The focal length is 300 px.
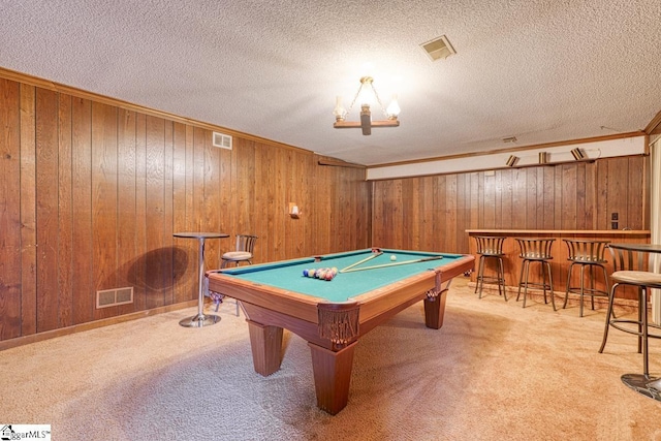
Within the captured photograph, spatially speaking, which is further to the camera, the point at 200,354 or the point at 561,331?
the point at 561,331

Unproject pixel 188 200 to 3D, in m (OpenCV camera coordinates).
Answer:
(-1.70, -0.23, 3.54)

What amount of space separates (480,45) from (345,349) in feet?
6.97

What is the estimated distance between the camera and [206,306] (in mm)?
3574

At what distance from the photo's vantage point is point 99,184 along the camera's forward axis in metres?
2.87

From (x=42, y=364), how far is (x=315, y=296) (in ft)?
7.23

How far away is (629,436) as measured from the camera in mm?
1412

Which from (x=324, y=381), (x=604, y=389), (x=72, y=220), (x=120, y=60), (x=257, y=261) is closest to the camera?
(x=324, y=381)

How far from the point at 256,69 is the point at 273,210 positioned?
2.43 metres

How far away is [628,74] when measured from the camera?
2.37 m

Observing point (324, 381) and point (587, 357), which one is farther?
point (587, 357)

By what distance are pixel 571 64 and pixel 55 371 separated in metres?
4.31

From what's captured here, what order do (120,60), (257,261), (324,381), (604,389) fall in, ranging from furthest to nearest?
(257,261) → (120,60) → (604,389) → (324,381)

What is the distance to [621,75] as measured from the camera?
7.85ft

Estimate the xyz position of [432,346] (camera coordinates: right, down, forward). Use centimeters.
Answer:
(83, 103, 243)

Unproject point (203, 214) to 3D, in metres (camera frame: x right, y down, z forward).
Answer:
(-1.58, -0.08, 3.70)

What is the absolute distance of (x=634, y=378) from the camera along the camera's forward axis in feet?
6.28

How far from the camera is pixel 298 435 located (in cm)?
140

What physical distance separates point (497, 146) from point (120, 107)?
509cm

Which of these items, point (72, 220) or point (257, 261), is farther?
point (257, 261)

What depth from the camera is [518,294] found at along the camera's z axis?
3.82 metres

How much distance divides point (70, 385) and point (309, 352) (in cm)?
152

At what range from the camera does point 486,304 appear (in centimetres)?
370
